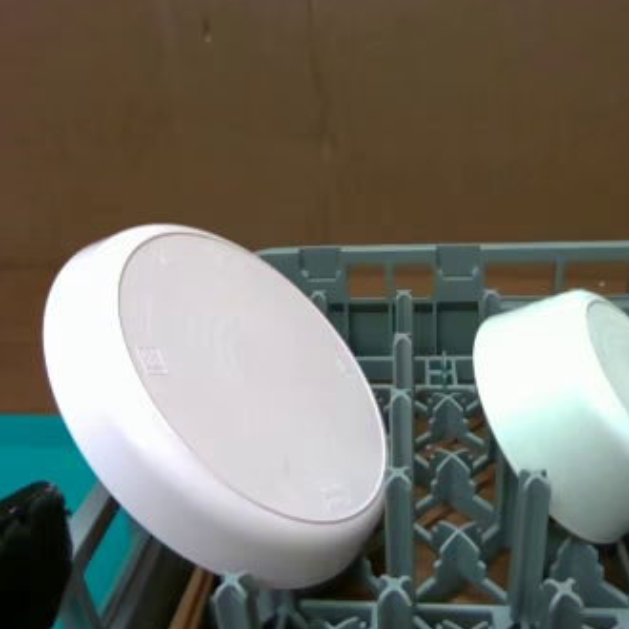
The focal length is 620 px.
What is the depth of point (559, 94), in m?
0.55
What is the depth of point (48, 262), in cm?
69.5
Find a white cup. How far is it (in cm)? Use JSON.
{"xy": [588, 414], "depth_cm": 24.2}
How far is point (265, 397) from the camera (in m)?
0.26
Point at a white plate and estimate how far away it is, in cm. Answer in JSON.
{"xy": [210, 389], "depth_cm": 23.9}
